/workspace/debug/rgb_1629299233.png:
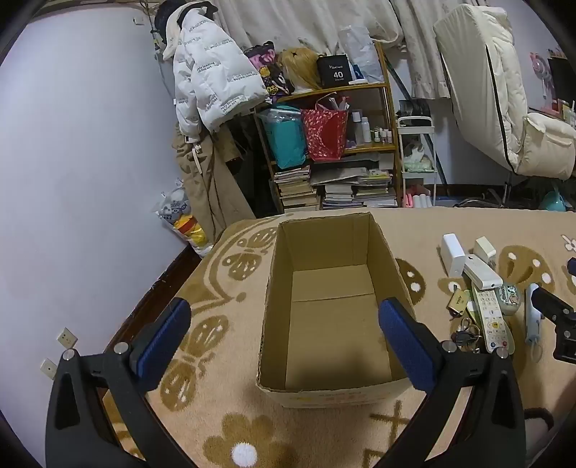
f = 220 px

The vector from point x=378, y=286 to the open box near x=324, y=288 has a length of 9 cm.
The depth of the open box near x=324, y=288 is 35 cm.
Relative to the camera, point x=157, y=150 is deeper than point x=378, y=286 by 78 cm.
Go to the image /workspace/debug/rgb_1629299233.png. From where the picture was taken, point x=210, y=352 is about 31 cm away.
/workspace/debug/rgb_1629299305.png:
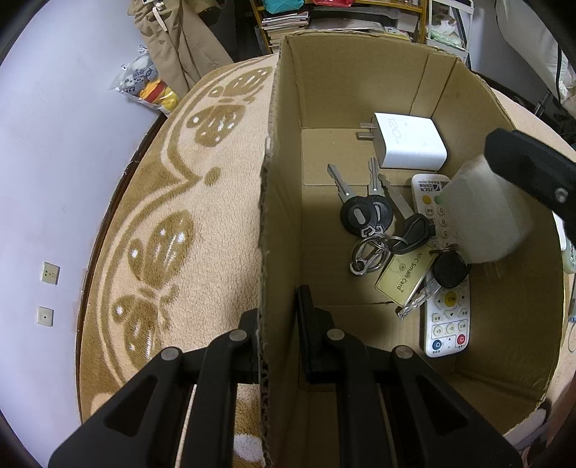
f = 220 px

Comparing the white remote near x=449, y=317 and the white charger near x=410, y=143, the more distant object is the white charger.
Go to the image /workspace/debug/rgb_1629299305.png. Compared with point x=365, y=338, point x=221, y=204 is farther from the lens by 7 cm.
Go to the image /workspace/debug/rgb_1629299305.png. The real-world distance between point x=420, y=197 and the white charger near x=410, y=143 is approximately 5 cm.
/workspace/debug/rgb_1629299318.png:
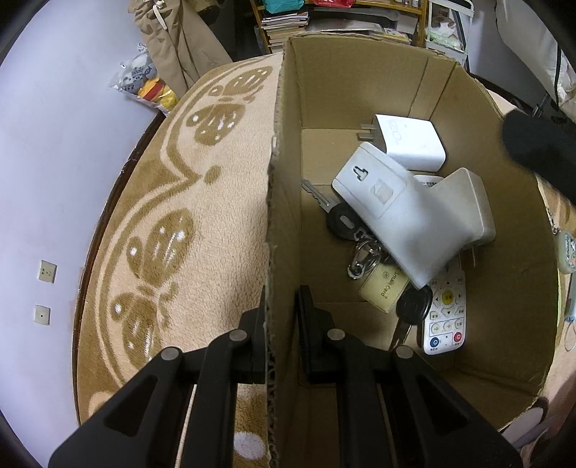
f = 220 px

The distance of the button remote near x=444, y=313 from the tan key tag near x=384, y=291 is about 5 cm.
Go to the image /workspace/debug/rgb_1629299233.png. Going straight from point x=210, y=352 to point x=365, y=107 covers 129 cm.
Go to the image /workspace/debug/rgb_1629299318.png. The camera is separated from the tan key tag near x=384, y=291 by 15 cm.
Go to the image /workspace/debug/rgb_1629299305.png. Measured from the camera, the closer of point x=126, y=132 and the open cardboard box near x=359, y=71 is the open cardboard box near x=359, y=71.
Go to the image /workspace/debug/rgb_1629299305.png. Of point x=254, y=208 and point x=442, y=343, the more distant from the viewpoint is point x=254, y=208.
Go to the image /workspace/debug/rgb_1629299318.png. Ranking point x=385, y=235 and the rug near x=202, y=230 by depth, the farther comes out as the rug near x=202, y=230.
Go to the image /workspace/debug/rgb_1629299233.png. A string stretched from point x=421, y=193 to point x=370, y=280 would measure 103 cm.
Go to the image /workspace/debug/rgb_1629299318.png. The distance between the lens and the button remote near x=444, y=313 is 13 cm.
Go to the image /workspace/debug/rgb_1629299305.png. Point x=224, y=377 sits 6 cm from the camera.
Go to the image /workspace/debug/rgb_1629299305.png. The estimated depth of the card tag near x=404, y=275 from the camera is 14 cm.
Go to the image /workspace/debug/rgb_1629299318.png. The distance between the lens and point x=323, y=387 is 14 cm.
